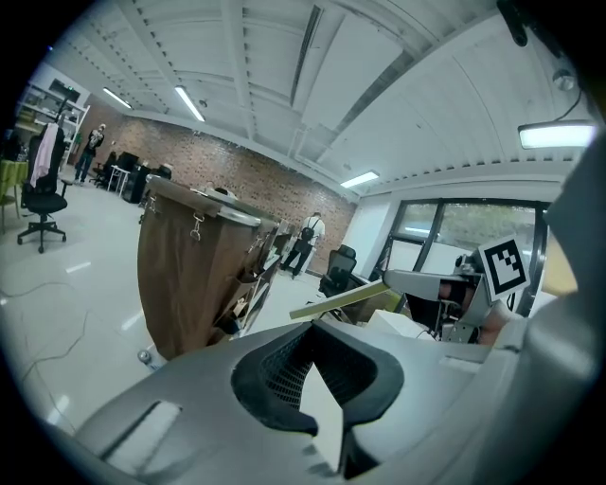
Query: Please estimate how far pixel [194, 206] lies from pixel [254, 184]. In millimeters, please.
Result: 3609
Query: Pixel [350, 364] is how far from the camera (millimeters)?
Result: 62
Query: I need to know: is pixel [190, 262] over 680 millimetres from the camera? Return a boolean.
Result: False
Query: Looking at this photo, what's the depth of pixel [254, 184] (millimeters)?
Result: 3379
